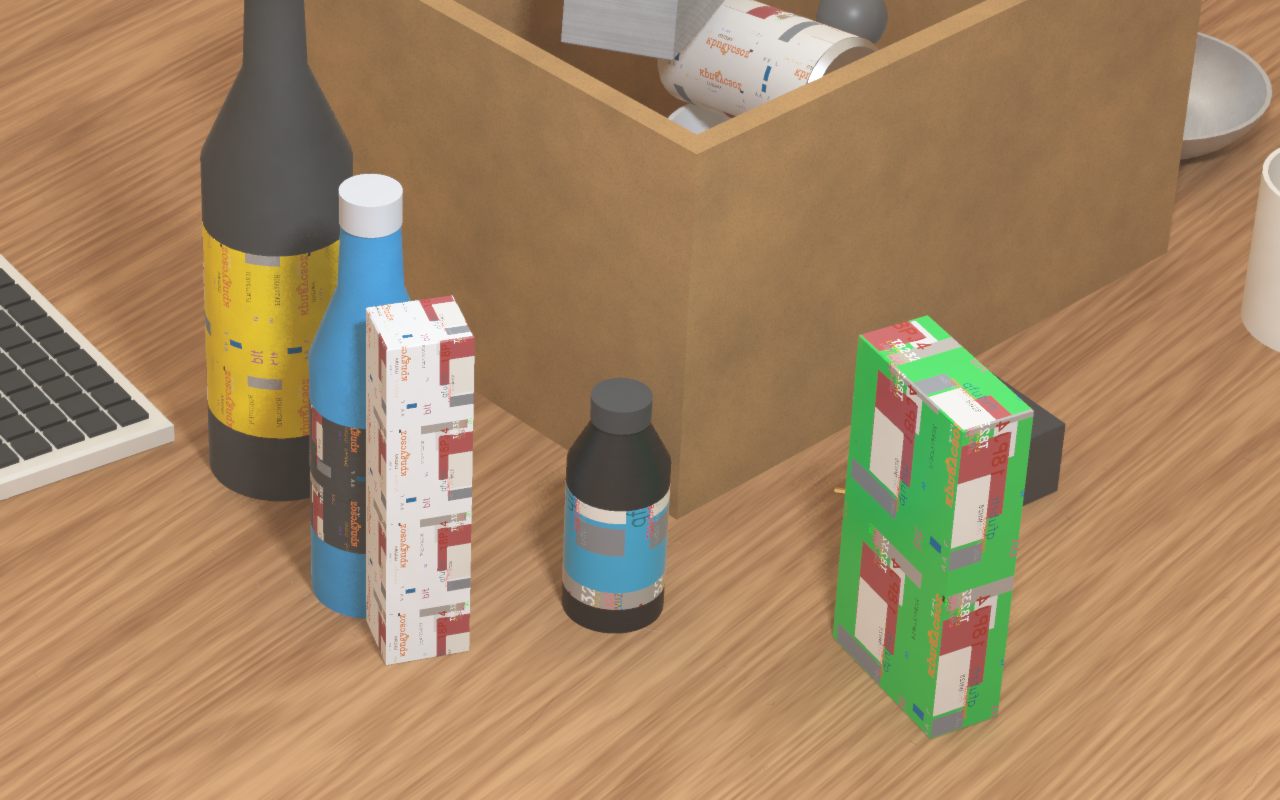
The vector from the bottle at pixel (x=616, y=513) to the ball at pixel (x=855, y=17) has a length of 1.3 feet.
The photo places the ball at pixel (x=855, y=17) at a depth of 6.9 feet.
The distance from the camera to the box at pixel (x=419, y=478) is 5.9 feet.
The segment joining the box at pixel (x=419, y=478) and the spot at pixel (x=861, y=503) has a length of 0.7 feet.
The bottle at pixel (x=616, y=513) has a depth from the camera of 6.1 feet.
